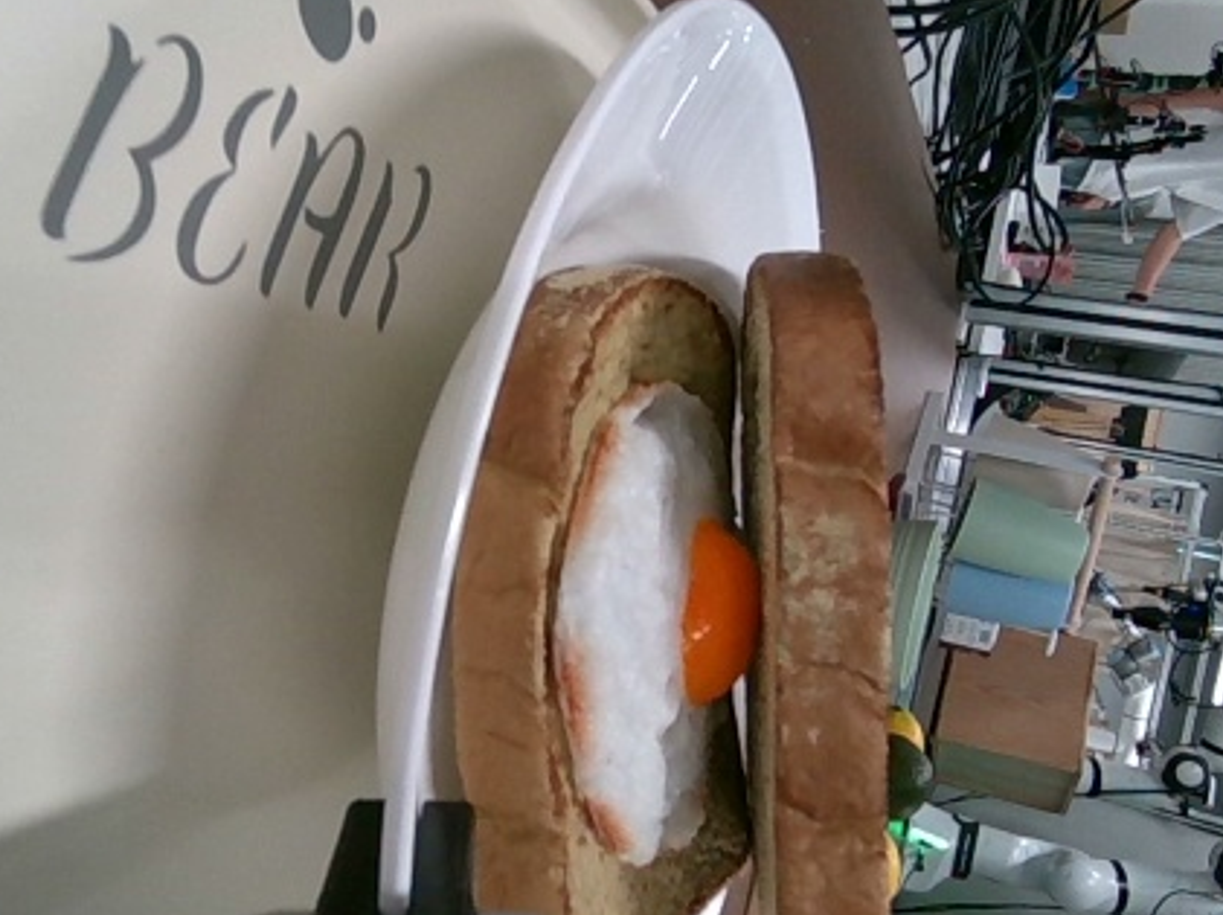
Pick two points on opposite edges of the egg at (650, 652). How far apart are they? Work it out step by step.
True size: about 8.9 cm
Endpoints: (632, 864), (675, 386)
Apparent size = sqrt((675 - 632)^2 + (864 - 386)^2) = 480 px
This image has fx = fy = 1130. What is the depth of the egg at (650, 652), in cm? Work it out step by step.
Distance from the camera = focal length * true size / apparent size = 1130 * 8.9 / 480 = 21.0 cm
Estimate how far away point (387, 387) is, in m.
0.197
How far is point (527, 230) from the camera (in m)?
0.161
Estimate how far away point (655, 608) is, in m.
0.203
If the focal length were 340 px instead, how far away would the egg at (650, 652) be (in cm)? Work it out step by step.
Distance from the camera = focal length * true size / apparent size = 340 * 8.9 / 480 = 6.3 cm
